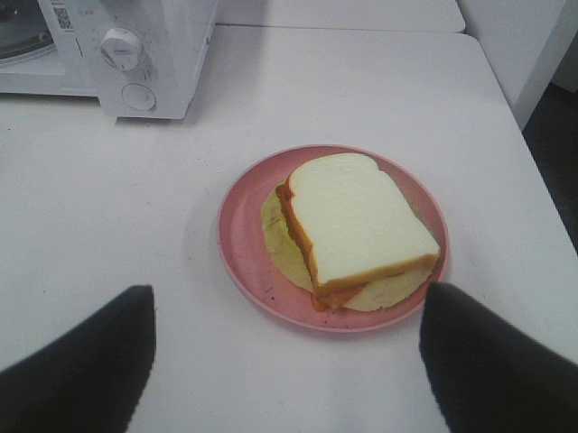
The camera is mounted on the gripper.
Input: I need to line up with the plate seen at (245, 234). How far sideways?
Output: 3.6 centimetres to the left
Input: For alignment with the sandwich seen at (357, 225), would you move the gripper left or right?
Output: right
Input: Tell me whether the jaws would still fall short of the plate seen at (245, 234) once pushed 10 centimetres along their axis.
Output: yes
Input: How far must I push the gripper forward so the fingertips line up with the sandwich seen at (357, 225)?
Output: 23.9 centimetres
